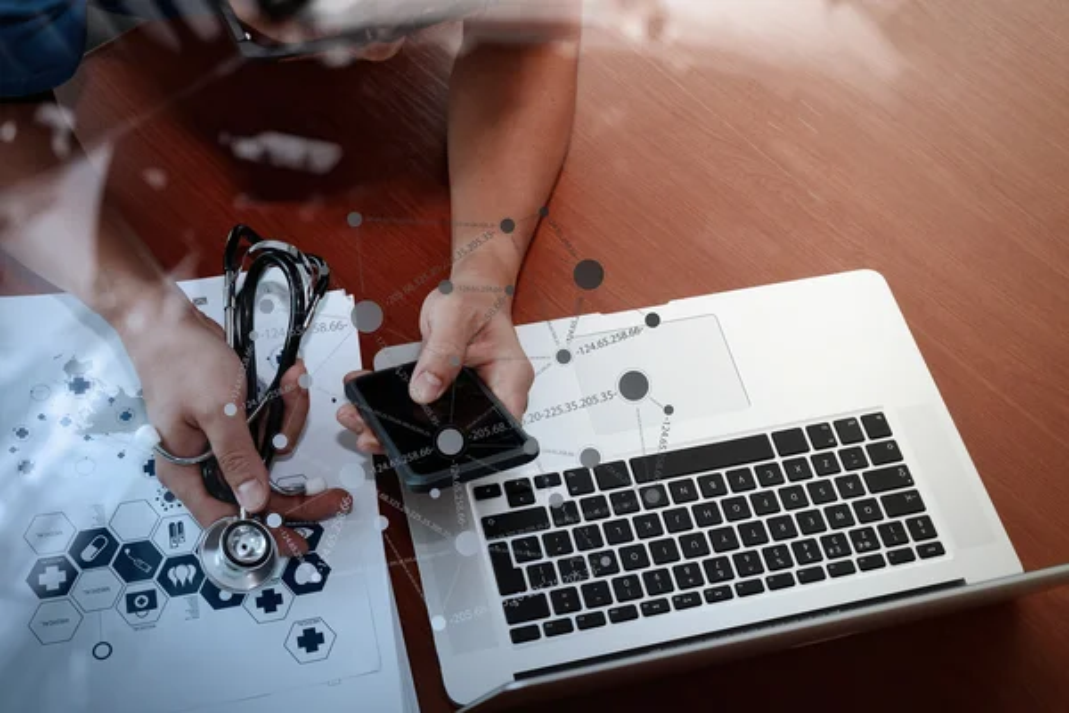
Which object is bigger overall: the black smartphone at column 440, row 428 or the laptop keyboard?
Answer:
the laptop keyboard
Distance of the black smartphone at column 440, row 428 from the lens?
Answer:
93.2cm
longest dimension the keyboard key at column 701, row 458
Answer:
9.0cm
I'm about to grab the stethoscope. How wide is it?
Answer:
8.8cm
Teleop here, how wide is the black smartphone at column 440, row 428 so I can set the jaws?
Answer:
8.0cm
Edge to edge, how wide is the stethoscope chest piece?
Answer:
4.6cm
